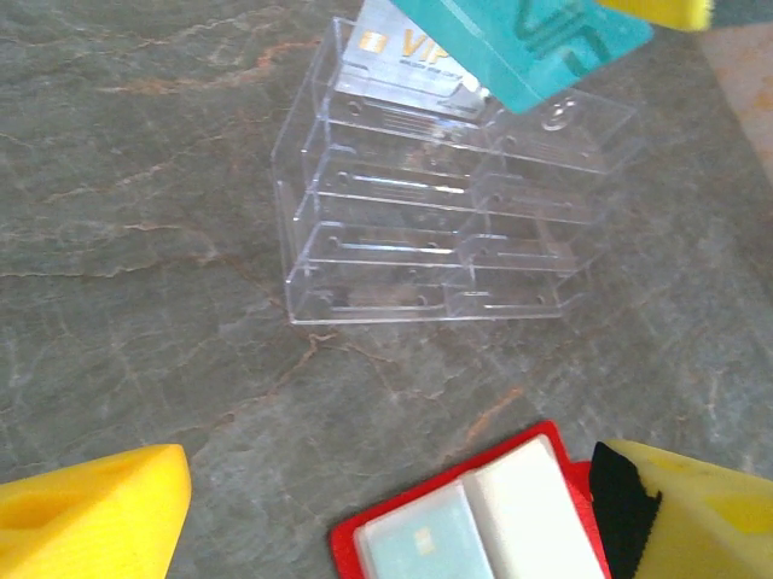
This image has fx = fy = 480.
What's the distance between the gripper's fingertips and the white card at <405, 54>? (in inches) -> 7.3 in.
Verify: TCP axis passes within 2 in of the teal card at <532, 36>. -> No.
What planar move lines the claw up with the red wallet at <348, 541>, no forward motion? (in inches) -> 0.7 in to the left, then 4.8 in down.
In gripper-forward terms, how far away is the teal card at <532, 36> from the tips? (in inches) -> 4.7 in.
Distance the end effector must still advance to draw level with the red wallet at <348, 541>? (in inches) -> 2.9 in.
